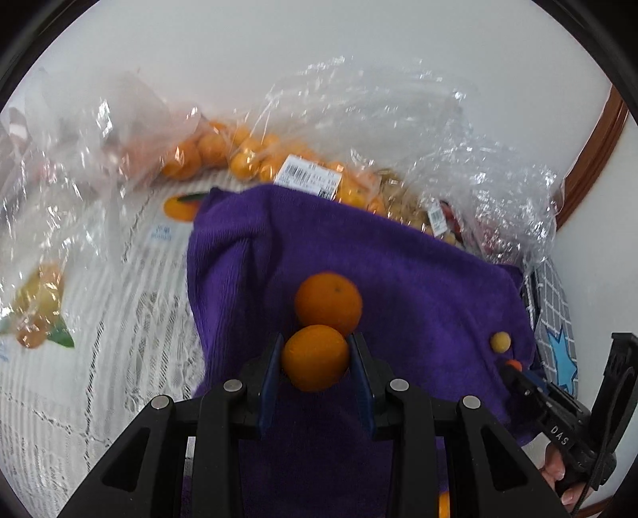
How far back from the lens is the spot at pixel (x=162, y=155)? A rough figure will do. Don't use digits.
one hundred fifty-five millimetres

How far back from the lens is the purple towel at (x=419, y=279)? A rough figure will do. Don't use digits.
two hundred twenty-three millimetres

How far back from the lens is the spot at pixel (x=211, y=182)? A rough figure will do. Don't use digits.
two hundred ten millimetres

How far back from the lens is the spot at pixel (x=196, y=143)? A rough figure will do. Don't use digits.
one hundred ninety-five millimetres

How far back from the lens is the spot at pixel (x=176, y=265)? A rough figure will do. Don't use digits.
one hundred forty-nine millimetres

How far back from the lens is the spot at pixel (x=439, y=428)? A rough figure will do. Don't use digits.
sixty-three millimetres

